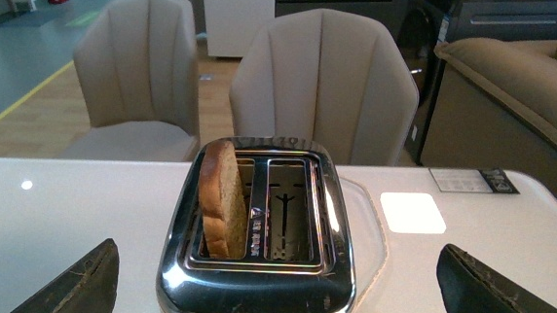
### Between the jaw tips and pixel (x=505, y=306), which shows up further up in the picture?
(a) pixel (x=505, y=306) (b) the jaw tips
(b) the jaw tips

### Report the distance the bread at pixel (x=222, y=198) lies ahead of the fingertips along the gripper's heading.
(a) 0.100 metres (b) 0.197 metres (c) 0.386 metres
(b) 0.197 metres

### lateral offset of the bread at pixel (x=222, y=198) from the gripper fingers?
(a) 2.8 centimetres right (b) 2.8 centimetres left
(b) 2.8 centimetres left

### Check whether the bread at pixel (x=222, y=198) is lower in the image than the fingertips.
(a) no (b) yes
(a) no

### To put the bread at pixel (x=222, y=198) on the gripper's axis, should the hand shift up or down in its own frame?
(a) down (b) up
(a) down

